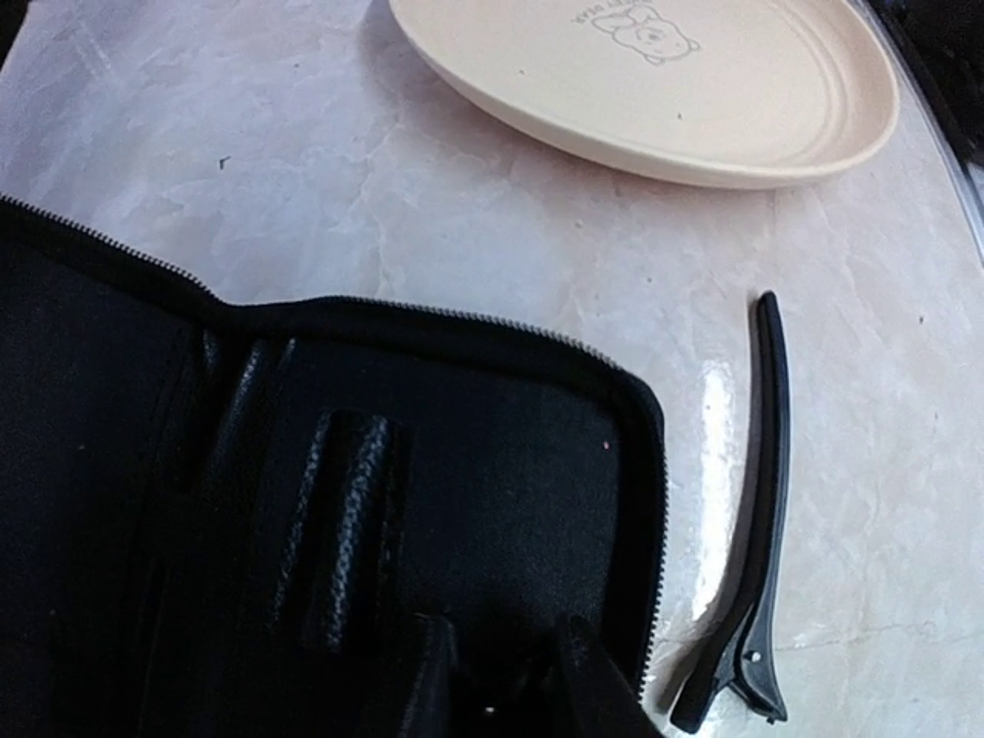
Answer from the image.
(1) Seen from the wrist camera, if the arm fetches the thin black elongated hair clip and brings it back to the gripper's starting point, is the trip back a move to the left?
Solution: yes
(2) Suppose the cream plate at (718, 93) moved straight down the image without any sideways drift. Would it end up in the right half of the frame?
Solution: yes
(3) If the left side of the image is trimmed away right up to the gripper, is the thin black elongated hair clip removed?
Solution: no
